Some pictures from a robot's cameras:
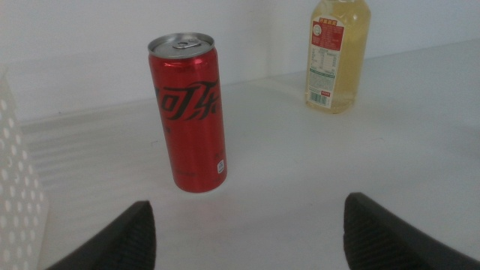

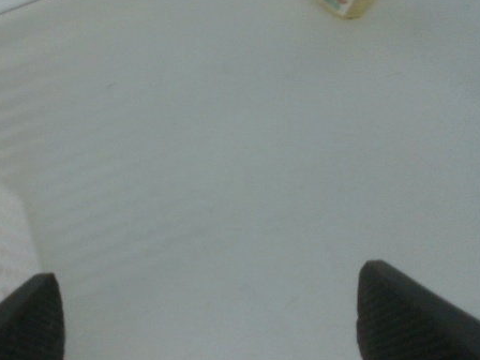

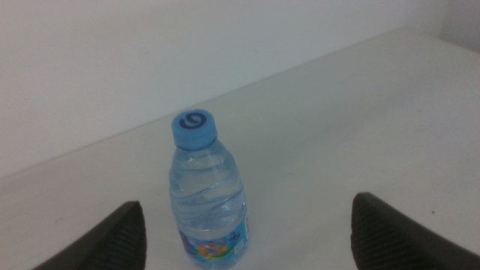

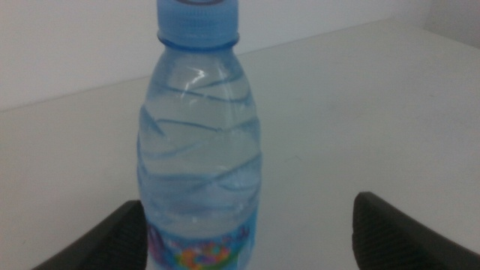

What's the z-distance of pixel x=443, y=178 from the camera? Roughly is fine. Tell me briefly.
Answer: About 31cm from the camera.
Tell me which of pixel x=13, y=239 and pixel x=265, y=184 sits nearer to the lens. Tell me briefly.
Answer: Pixel x=13, y=239 sits closer.
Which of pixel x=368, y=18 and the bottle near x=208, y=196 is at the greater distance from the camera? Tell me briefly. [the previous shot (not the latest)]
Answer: I'd go with pixel x=368, y=18.
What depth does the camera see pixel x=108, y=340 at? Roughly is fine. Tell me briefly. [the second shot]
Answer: 41cm from the camera.
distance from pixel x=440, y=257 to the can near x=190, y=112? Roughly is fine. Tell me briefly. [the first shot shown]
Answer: Around 22cm, point to point.
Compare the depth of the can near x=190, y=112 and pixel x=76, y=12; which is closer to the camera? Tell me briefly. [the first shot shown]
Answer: Pretty sure it's the can near x=190, y=112.
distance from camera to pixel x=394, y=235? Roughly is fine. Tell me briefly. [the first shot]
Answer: I'd say 9cm.
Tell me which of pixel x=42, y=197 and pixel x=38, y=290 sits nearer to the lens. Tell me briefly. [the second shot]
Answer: Pixel x=38, y=290 is nearer.
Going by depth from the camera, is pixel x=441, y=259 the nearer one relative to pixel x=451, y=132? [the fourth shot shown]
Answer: yes
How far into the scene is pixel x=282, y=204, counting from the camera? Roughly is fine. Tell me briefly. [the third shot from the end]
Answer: Somewhere near 44cm.
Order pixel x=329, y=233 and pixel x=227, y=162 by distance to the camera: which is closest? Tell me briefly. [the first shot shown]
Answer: Going with pixel x=329, y=233.
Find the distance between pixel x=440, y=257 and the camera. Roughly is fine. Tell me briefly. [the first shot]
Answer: I'd estimate 8cm.
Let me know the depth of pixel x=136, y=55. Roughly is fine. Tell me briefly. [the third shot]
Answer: Roughly 46cm.
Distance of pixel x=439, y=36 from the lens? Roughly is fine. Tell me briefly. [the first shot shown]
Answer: Around 62cm.
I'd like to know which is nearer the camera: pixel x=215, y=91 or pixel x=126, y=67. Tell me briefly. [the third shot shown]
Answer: It's pixel x=126, y=67.
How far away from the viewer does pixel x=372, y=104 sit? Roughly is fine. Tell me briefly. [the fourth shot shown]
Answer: I'd say 42cm.
